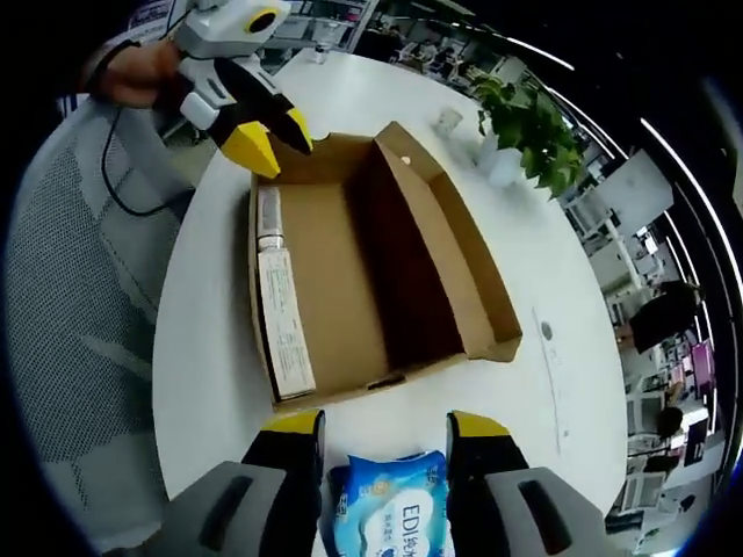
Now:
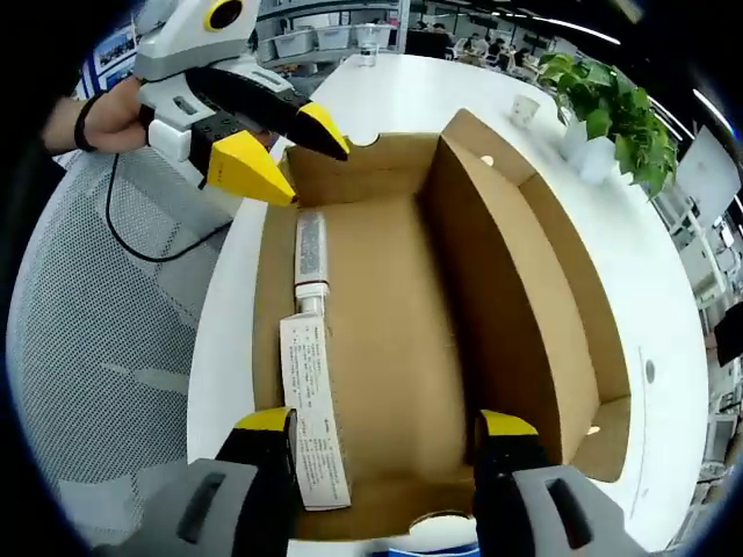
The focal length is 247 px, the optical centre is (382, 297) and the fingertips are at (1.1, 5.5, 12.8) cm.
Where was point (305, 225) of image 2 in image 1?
[265, 195]
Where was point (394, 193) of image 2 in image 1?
[331, 180]
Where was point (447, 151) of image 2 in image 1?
[378, 152]
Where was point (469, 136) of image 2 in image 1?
[396, 142]
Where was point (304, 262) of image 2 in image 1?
[265, 222]
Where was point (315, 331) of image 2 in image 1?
[284, 260]
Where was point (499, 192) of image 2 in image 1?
[414, 186]
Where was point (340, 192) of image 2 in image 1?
[290, 174]
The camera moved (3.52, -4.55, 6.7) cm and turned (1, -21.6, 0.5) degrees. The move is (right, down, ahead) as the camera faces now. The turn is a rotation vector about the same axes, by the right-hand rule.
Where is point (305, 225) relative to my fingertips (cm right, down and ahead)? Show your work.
In image 1: (265, 195)
Lens distortion: too large to triangulate
Depth ≈ 21.6 cm
Right of the camera ≈ -7.2 cm
Down from the camera ≈ -6.8 cm
Offset = (right, down, depth) − fingertips = (-7.2, -6.8, 21.6) − (1.1, 5.5, 12.8) = (-8.3, -12.3, 8.8) cm
Between the fingers? no
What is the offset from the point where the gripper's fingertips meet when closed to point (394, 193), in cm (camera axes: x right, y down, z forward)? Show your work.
In image 1: (331, 180)
Lens distortion: too large to triangulate
Depth ≈ 26.8 cm
Right of the camera ≈ 1.3 cm
Down from the camera ≈ -12.2 cm
Offset = (right, down, depth) − fingertips = (1.3, -12.2, 26.8) − (1.1, 5.5, 12.8) = (0.2, -17.7, 14.0) cm
Between the fingers? no
